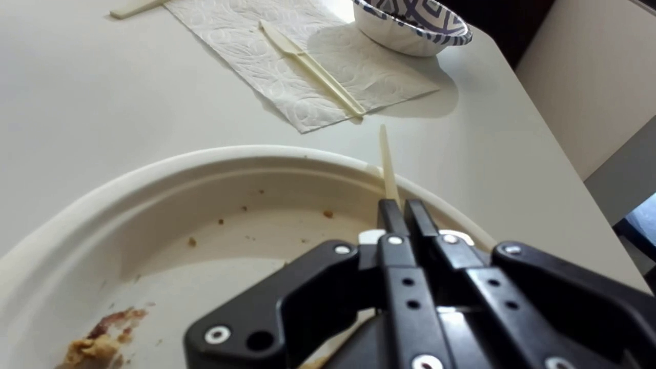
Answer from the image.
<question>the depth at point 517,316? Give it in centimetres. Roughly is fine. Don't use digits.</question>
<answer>Eight centimetres</answer>
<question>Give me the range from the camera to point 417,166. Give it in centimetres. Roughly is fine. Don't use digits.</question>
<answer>Twenty-six centimetres</answer>
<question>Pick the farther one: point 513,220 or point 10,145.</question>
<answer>Point 513,220</answer>
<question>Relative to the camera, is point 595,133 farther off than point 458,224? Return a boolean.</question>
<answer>True</answer>
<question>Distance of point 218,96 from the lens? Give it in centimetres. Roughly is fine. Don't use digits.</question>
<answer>Twenty-four centimetres</answer>
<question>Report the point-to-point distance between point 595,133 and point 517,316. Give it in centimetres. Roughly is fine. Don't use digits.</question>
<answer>Eighty-four centimetres</answer>
